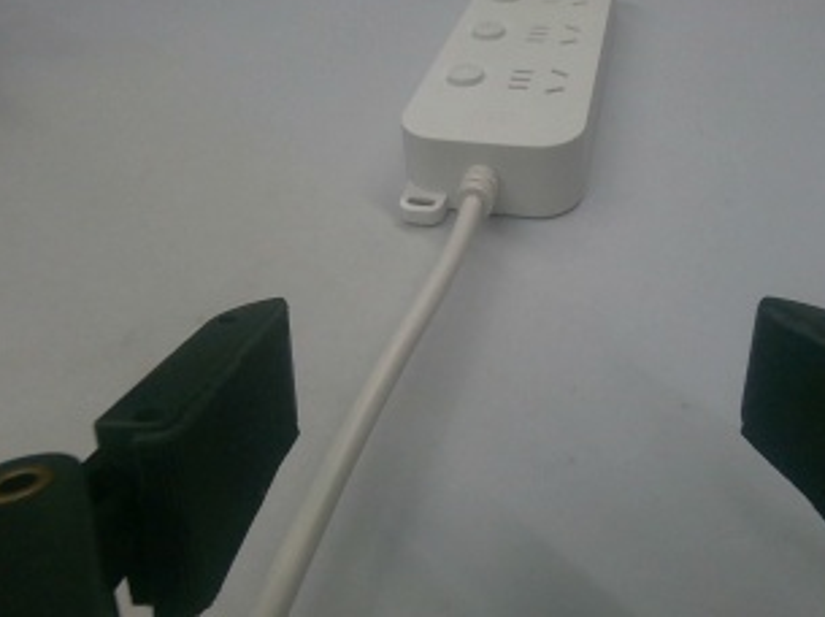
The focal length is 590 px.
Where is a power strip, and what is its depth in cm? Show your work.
Pixel: (499, 112)
Edge pixels: (422, 82), (596, 107)
Span in the image = sqrt((596 - 422)^2 + (107 - 82)^2) = 176 px
True span: about 6.9 cm
Depth = focal length * true span / span in the image = 590 * 6.9 / 176 = 23.1 cm
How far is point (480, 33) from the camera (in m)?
0.257
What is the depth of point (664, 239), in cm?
20.7
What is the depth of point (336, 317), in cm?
19.1
